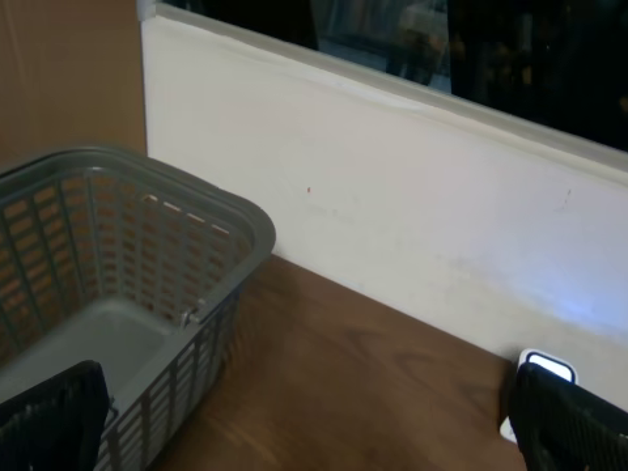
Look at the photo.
Prompt: Nearer to camera: the spot at 554,64, or the spot at 478,220? Answer in a sentence.
Response: Of the spot at 478,220 and the spot at 554,64, the one nearer the lens is the spot at 554,64.

Prompt: Given 100 centimeters, is the spot at 135,275 nearer the camera than that? Reply YES or NO.
Response: YES

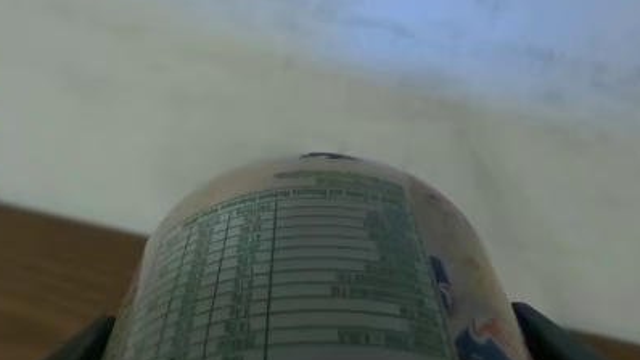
Prompt: Nearer to camera: the spot at 221,200, or the spot at 608,129? Answer in a sentence.
Response: Of the spot at 608,129 and the spot at 221,200, the one nearer the lens is the spot at 221,200.

Prompt: Given 9.9 centimeters, is the spot at 610,182 nearer the camera than that? Reply YES or NO.
Response: NO

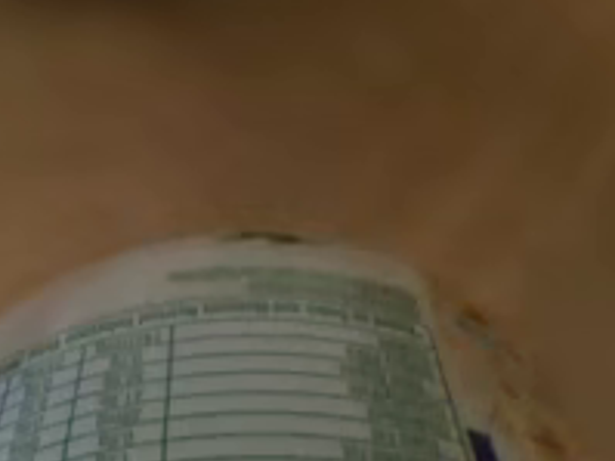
Prompt: Given 10 centimeters, is the spot at 29,252 nearer the camera than that? Reply YES or NO.
Response: NO

